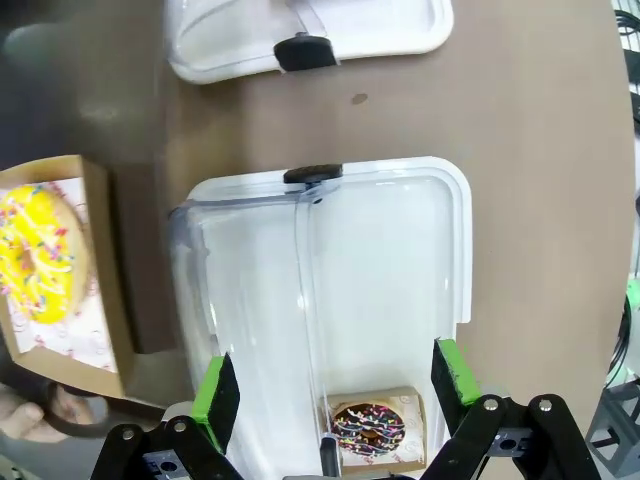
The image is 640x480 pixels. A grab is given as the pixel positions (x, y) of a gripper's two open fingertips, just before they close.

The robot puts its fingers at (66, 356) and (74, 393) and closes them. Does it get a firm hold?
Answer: Yes

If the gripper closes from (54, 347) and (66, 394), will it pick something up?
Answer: Yes

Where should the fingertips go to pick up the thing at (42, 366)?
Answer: [[61, 355], [73, 391]]

